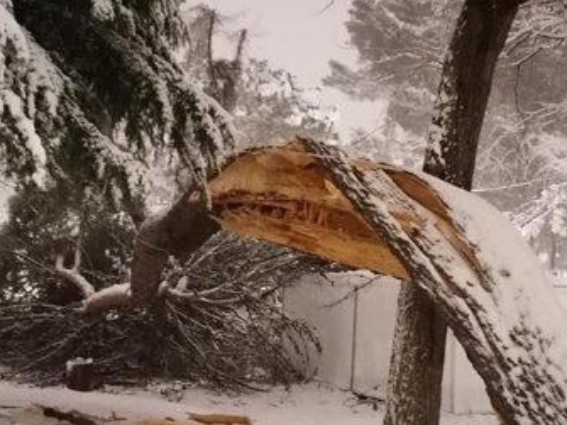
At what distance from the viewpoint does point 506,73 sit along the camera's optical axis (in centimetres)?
1511

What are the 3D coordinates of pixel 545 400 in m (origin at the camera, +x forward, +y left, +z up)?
(3.08, -1.36, -0.98)

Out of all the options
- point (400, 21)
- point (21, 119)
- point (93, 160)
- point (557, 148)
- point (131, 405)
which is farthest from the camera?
point (400, 21)

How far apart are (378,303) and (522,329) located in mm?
7186

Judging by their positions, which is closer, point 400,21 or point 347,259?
point 347,259

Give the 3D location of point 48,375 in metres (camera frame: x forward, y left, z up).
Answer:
(9.34, 3.63, -2.52)

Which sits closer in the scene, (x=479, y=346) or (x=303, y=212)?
(x=479, y=346)

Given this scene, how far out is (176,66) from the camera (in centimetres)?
486

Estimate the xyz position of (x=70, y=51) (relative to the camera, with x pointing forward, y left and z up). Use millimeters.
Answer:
(4520, 1565, 1176)

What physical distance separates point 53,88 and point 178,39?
2.32 meters

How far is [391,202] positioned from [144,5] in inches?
112

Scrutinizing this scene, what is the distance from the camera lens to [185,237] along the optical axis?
5.74 meters

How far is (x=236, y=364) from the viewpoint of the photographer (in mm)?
9940

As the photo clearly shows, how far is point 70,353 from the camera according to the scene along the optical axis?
9631 mm

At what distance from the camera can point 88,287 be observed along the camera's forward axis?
972 cm

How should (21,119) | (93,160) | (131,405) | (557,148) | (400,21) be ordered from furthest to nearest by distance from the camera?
(400,21) > (557,148) > (131,405) > (93,160) > (21,119)

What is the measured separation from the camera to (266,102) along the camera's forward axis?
62.0ft

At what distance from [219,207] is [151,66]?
1276 millimetres

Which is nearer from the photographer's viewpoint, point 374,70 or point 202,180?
point 202,180

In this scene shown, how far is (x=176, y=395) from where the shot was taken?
909 cm

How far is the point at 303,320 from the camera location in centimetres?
1124

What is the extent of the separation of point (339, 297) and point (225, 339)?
2.56 meters

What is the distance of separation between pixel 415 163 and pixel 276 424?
49.8ft
